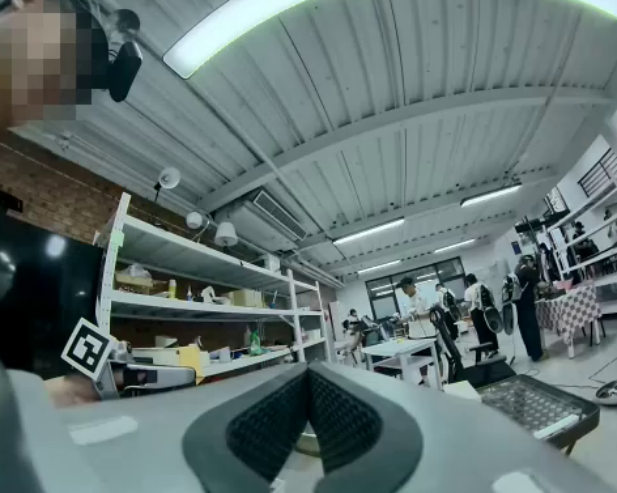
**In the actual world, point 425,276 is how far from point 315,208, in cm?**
433.6 cm

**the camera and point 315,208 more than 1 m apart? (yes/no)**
Yes

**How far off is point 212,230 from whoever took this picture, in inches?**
94.3 in

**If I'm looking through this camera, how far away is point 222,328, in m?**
1.963 m

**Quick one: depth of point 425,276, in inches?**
208.1 in

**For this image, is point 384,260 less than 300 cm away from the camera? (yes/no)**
No

